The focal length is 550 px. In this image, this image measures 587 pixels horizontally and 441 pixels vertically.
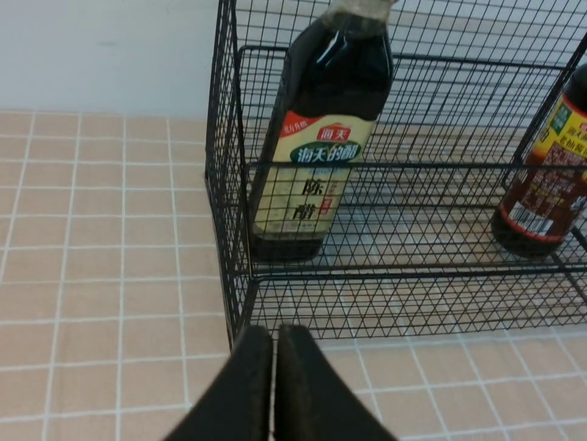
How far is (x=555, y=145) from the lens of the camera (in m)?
0.455

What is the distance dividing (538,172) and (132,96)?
1.371ft

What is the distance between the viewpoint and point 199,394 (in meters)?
0.397

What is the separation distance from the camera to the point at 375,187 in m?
0.610

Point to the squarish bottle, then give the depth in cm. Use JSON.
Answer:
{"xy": [320, 141], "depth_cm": 39.6}

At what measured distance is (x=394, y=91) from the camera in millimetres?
674

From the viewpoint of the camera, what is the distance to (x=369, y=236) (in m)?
0.548

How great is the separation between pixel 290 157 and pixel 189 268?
0.477ft

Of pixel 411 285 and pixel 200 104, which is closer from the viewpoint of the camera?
pixel 411 285

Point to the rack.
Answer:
(422, 165)

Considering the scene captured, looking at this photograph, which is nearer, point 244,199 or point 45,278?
point 244,199

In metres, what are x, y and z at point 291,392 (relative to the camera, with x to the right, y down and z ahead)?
(0.000, 0.029, 0.091)

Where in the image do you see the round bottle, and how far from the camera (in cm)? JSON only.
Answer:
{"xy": [562, 160], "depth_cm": 45.5}

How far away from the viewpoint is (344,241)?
0.536 metres

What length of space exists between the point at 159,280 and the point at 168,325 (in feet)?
0.150

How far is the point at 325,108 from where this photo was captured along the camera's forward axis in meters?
0.376

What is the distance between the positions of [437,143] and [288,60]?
0.367m

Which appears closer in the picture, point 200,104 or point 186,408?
point 186,408

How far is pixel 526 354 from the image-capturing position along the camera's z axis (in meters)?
0.483

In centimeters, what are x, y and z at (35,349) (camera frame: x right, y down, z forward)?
(-18.9, 9.5, 39.7)
